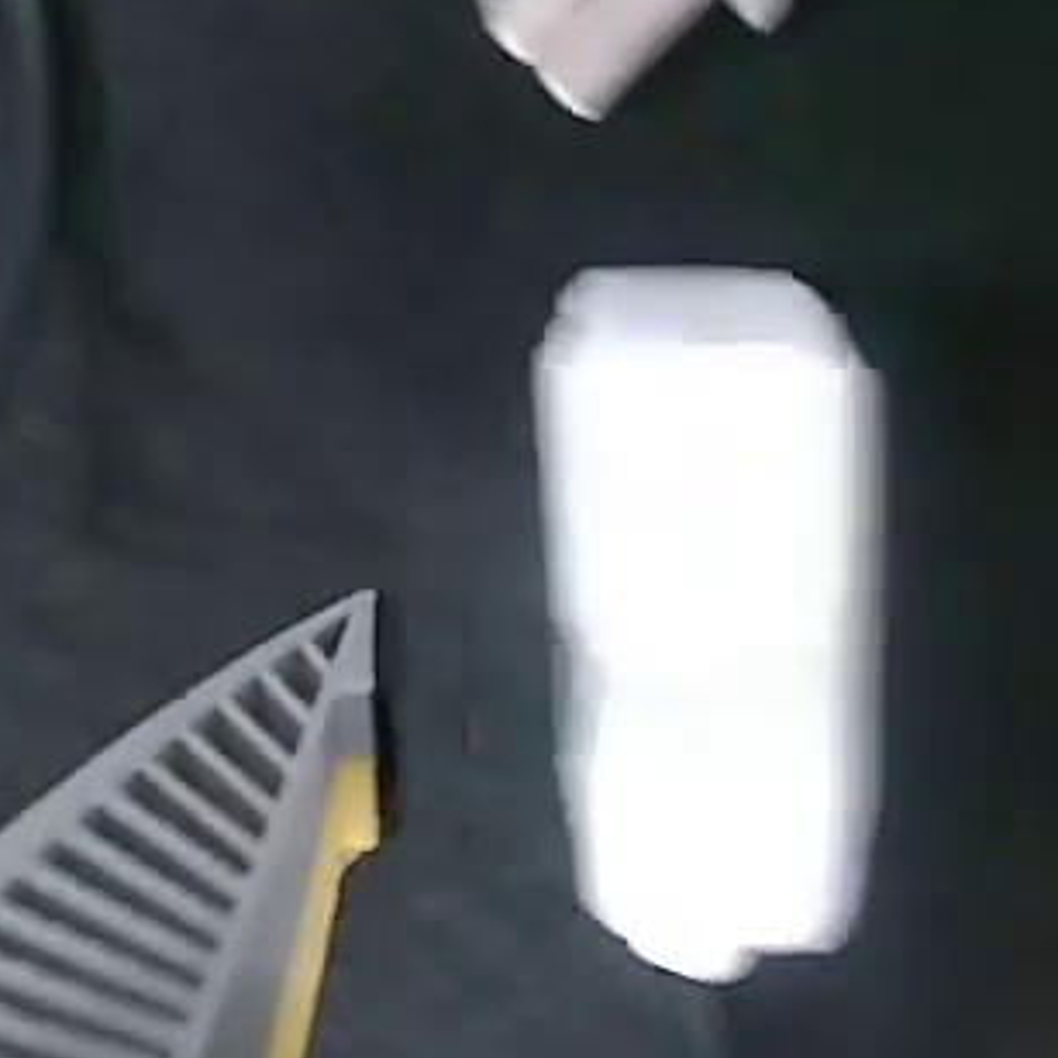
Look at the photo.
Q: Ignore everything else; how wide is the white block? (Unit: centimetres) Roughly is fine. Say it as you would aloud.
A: Three centimetres
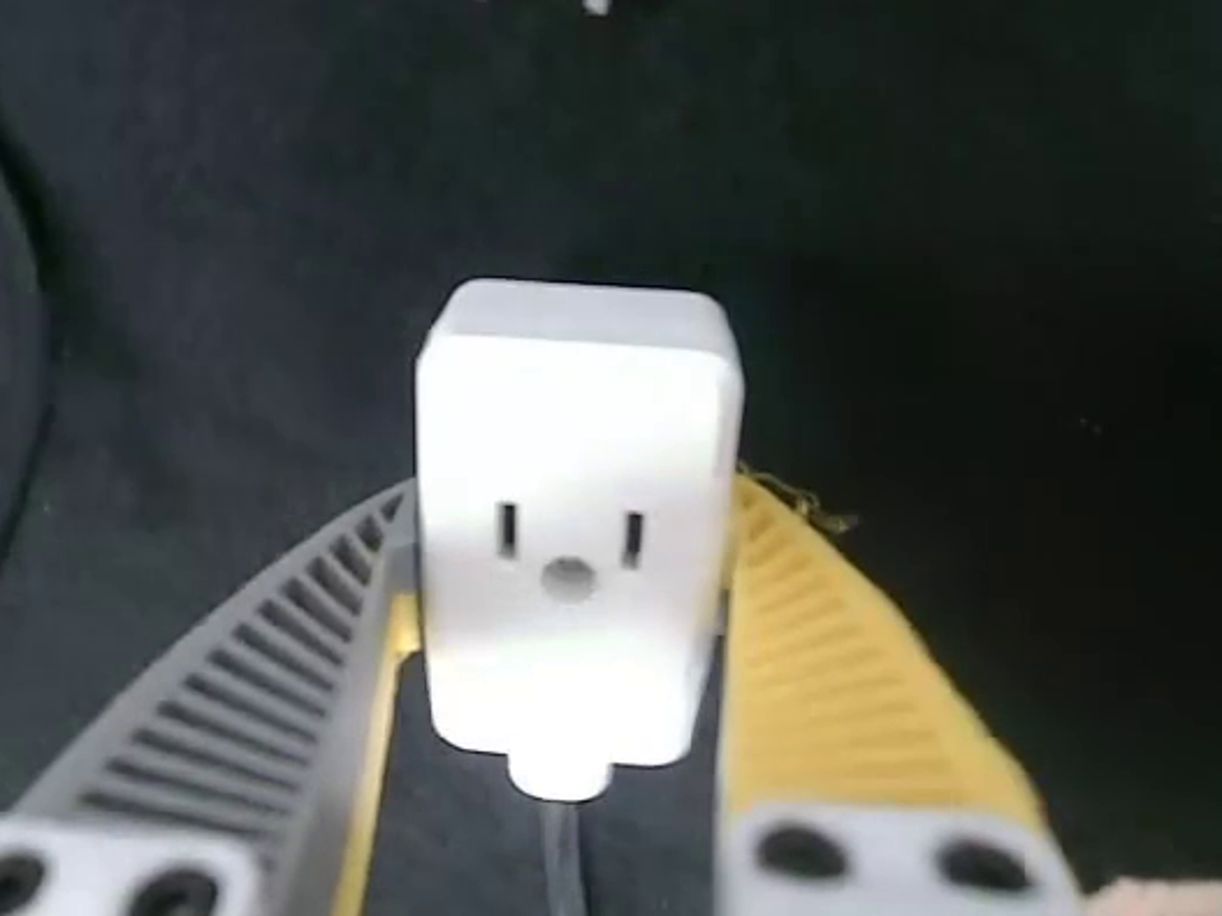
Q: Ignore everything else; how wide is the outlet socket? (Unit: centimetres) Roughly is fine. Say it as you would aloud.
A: Three centimetres
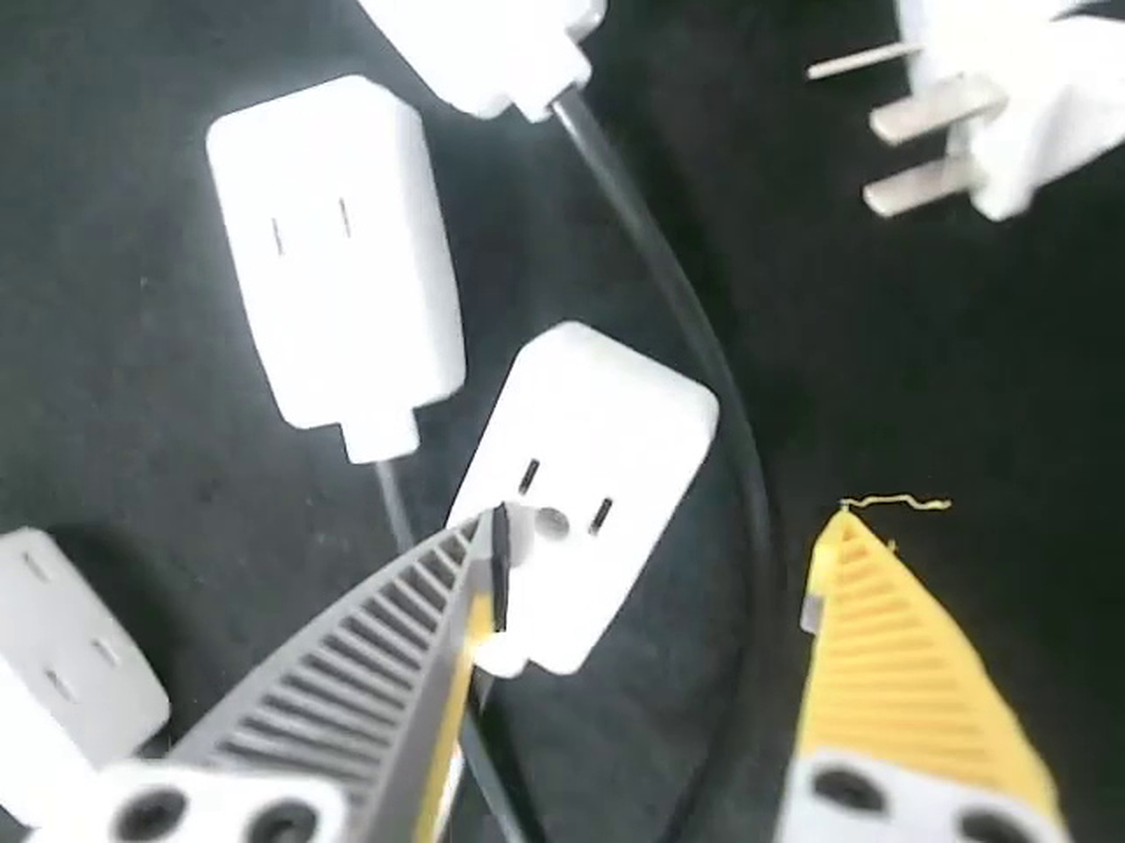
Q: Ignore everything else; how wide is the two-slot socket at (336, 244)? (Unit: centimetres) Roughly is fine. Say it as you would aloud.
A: Four centimetres
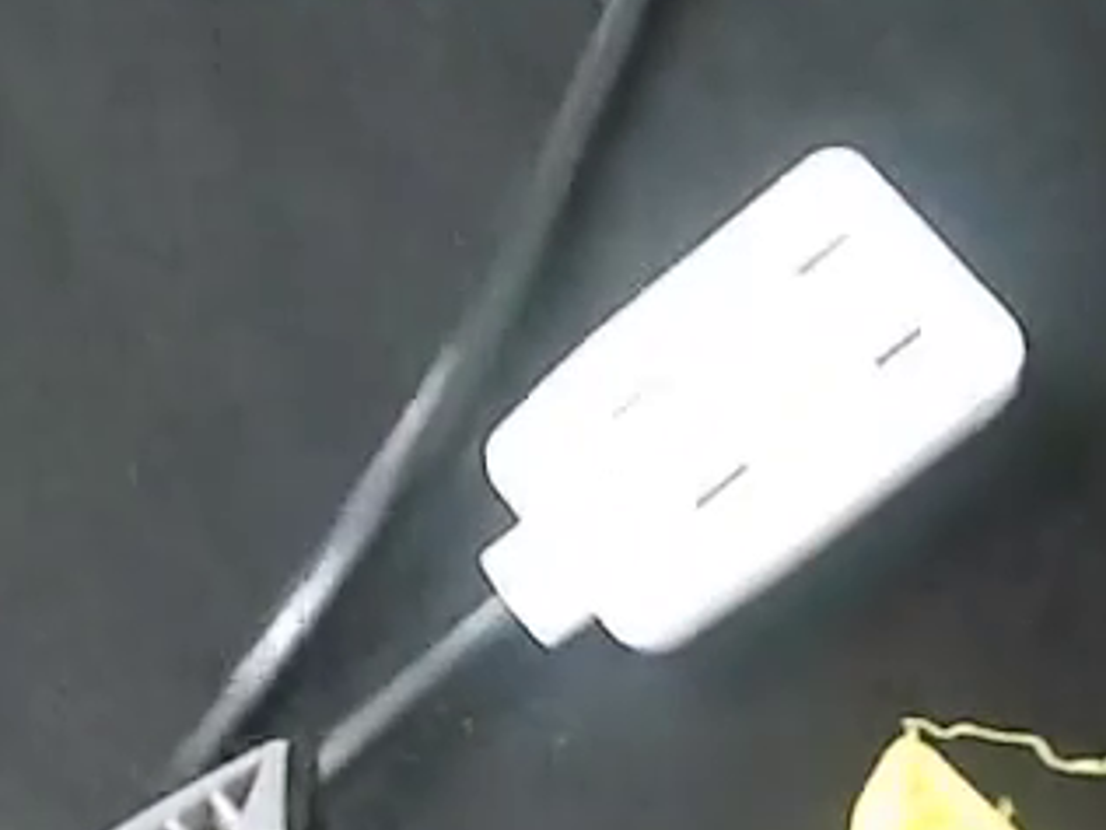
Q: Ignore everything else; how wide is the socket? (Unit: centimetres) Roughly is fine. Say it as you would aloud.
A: Three centimetres
